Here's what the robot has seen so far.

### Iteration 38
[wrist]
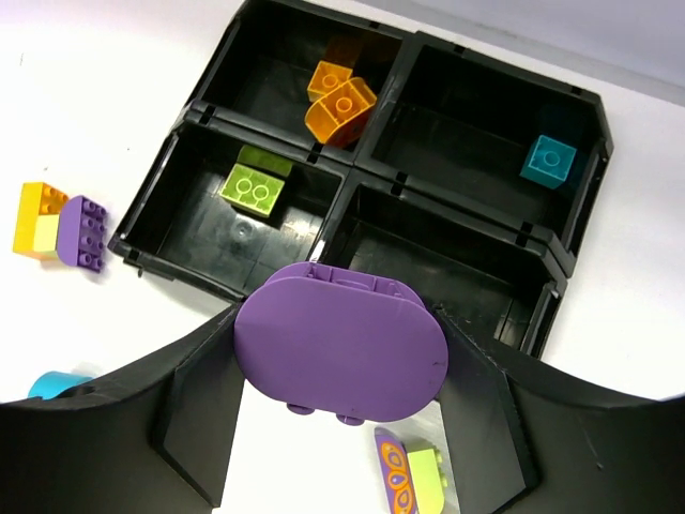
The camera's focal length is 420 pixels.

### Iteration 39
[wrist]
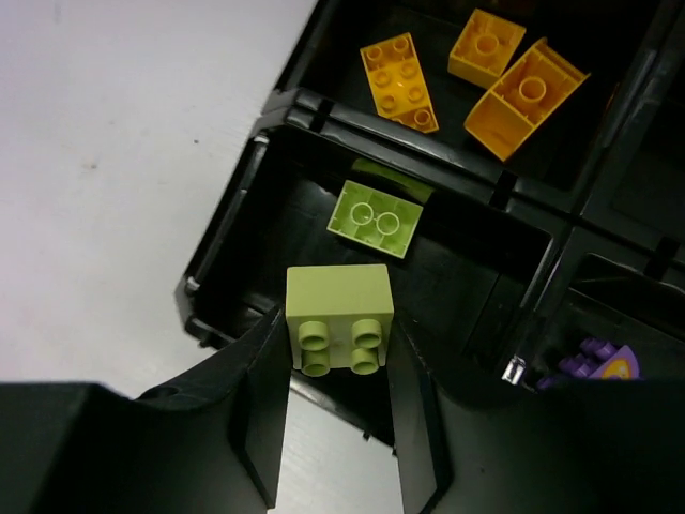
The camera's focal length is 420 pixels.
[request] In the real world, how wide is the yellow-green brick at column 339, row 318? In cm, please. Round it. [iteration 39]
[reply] 3 cm

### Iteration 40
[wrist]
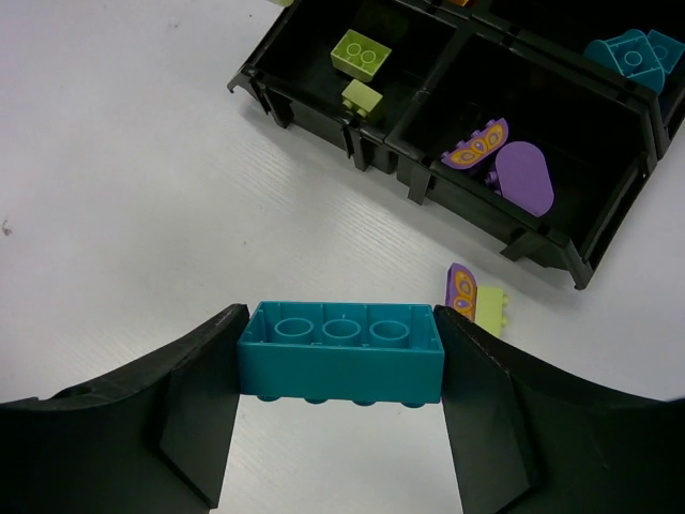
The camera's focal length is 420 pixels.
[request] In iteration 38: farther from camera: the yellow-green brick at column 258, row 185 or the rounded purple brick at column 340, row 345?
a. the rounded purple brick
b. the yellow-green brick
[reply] b.
